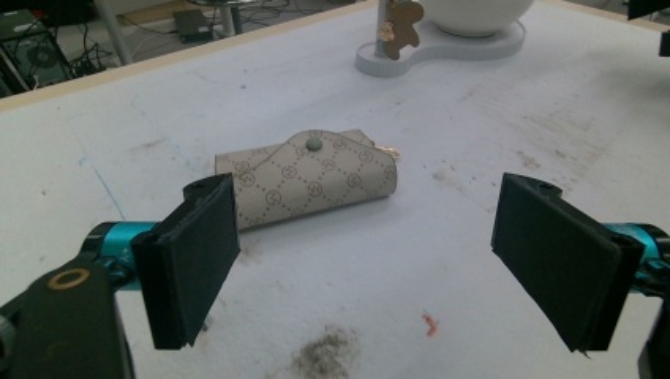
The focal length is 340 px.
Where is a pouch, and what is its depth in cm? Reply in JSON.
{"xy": [307, 180], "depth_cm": 20.2}
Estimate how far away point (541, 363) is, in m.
0.158
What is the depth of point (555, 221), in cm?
8.0
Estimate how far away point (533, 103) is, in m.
0.325
